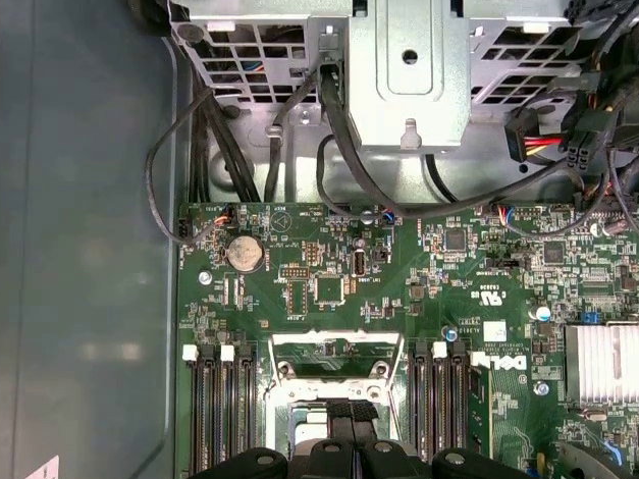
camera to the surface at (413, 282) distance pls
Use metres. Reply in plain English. The z-distance from the camera to the surface at (413, 282) is 0.234 m.
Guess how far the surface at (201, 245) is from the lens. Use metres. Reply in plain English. The surface at (201, 245) sits 0.237 m from the camera.
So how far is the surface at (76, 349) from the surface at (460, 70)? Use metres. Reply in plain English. As the crow flies, the surface at (76, 349) to the surface at (460, 70) is 0.178 m.
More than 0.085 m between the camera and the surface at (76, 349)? Yes
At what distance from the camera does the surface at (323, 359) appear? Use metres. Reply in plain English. The camera sees the surface at (323, 359) at a depth of 0.232 m.
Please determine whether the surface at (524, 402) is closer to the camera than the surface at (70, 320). No
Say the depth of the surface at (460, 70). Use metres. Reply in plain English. The surface at (460, 70) lies at roughly 0.160 m from the camera.
